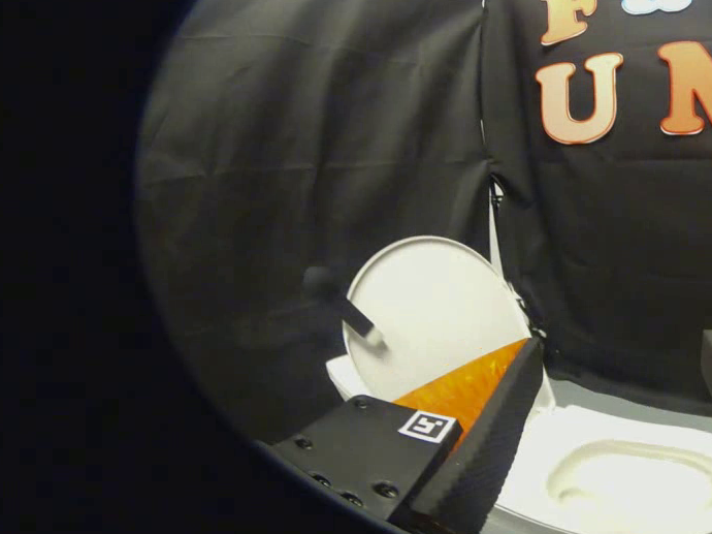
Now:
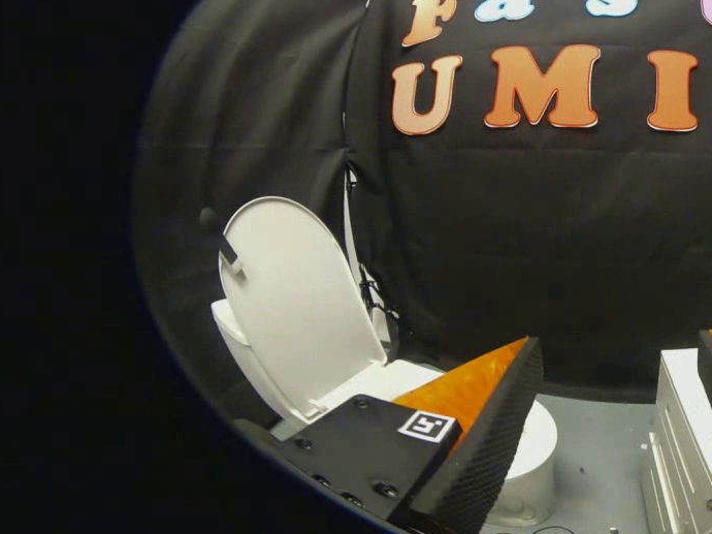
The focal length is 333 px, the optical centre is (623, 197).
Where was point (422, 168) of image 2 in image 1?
[582, 181]
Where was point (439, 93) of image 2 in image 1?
[599, 96]
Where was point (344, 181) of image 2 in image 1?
[488, 195]
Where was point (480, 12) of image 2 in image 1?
[628, 5]
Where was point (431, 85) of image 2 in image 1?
[588, 87]
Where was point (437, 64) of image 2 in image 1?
[591, 64]
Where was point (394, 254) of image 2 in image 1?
[546, 270]
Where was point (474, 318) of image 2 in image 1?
[637, 343]
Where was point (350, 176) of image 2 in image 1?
[495, 189]
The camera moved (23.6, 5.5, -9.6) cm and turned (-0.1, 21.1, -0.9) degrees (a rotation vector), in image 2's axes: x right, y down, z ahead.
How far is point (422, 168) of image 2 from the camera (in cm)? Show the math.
In image 1: (582, 181)
Lens distortion: too large to triangulate
Depth by eye ≈ 107.9 cm
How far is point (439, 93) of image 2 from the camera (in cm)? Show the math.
In image 1: (599, 96)
Lens distortion: too large to triangulate
Depth by eye ≈ 105.1 cm
